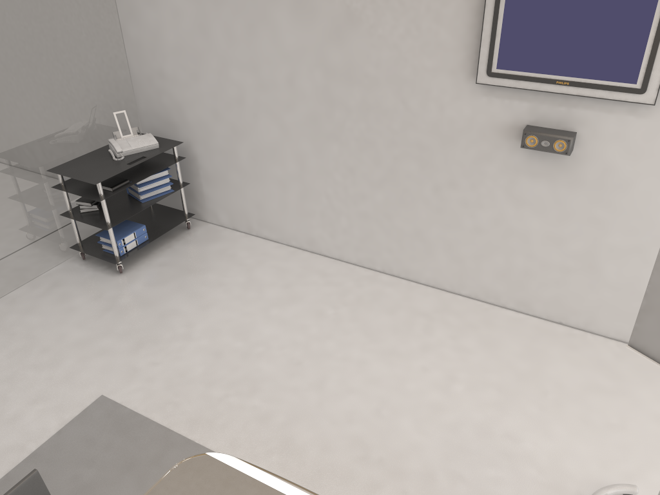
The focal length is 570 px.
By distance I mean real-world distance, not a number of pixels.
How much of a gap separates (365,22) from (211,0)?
1313 mm

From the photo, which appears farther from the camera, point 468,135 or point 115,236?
point 115,236

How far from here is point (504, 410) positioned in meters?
3.47

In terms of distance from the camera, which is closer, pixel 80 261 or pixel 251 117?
pixel 251 117

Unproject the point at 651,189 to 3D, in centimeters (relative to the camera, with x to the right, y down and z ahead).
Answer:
(193, -35, 342)

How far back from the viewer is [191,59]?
15.5ft

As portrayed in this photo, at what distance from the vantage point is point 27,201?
4556 mm

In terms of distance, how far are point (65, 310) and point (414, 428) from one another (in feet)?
9.20

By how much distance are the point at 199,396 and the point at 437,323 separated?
175 cm

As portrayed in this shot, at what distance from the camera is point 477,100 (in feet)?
12.1

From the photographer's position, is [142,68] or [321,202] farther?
[142,68]

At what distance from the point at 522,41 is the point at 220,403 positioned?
2.84 m

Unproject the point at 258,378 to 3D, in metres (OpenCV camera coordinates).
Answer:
(-0.47, 0.86, 3.74)

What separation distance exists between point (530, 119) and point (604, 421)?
1.88 metres

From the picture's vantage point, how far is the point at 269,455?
3.22m

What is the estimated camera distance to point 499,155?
379 centimetres

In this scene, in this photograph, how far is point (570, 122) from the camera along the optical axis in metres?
3.47

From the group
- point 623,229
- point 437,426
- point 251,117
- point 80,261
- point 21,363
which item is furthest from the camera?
point 80,261

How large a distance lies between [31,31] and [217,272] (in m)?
2.29

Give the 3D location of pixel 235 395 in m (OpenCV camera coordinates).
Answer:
(-0.60, 0.94, 3.62)

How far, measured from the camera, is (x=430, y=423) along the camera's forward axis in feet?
11.1

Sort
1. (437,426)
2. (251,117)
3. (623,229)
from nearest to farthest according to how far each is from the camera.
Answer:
(437,426), (623,229), (251,117)

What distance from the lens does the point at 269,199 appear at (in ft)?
16.5
